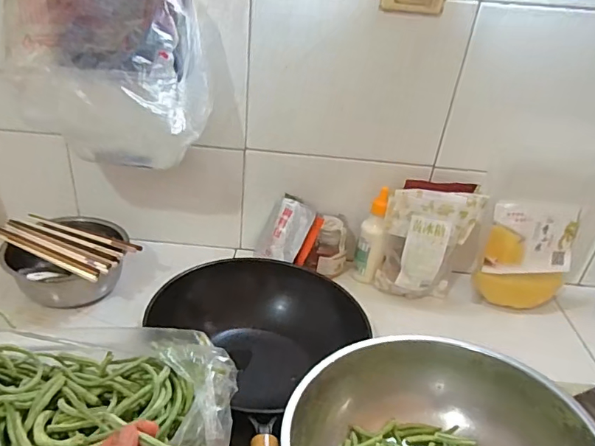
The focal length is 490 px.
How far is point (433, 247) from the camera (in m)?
0.803
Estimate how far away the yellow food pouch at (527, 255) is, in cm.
84.1
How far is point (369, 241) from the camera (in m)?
0.853
